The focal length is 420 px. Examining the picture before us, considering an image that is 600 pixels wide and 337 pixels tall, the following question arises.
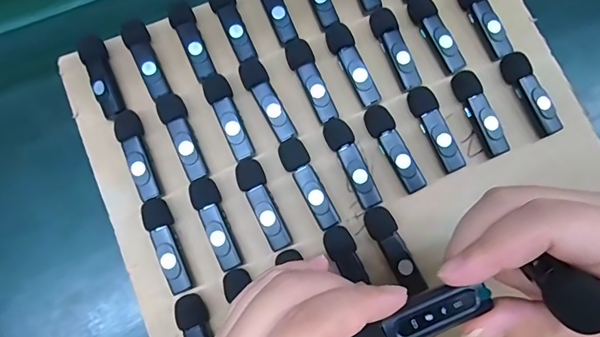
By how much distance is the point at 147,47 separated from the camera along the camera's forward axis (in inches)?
12.17

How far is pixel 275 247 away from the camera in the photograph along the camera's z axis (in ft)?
0.94

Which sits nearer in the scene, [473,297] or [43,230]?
[473,297]

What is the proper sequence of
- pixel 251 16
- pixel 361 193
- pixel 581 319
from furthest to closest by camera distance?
pixel 251 16, pixel 361 193, pixel 581 319

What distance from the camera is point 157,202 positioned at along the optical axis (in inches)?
11.43

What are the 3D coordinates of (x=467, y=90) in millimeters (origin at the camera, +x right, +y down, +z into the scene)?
(121, -57, 303)

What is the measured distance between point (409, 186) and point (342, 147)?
5.4cm

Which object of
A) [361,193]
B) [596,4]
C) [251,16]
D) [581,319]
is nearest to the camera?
[581,319]

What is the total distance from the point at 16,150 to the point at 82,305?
130 millimetres

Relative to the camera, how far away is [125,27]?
308 mm

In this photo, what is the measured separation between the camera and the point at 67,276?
0.32 meters

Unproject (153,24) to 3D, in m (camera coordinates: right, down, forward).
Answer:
(-0.109, -0.108, 0.313)

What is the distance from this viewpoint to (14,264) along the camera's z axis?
1.041 ft

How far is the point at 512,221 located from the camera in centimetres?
15.9

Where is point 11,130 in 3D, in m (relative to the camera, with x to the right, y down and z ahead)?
(-0.225, -0.030, 0.330)

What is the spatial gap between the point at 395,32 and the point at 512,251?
0.652 ft

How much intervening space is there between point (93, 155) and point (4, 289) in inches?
4.67

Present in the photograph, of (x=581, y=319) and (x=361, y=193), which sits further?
(x=361, y=193)

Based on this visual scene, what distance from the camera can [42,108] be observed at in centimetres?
33.3

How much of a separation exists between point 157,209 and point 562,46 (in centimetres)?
34.8

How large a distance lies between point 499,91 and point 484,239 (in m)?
0.19

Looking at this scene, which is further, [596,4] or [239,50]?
[596,4]

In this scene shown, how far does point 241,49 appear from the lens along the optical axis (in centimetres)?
30.8
